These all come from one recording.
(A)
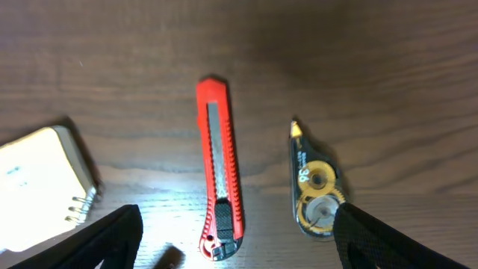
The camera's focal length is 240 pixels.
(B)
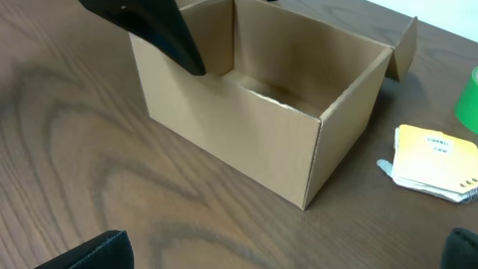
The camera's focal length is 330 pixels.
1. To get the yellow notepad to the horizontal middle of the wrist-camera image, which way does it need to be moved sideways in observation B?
Left.
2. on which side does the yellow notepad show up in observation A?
Left.
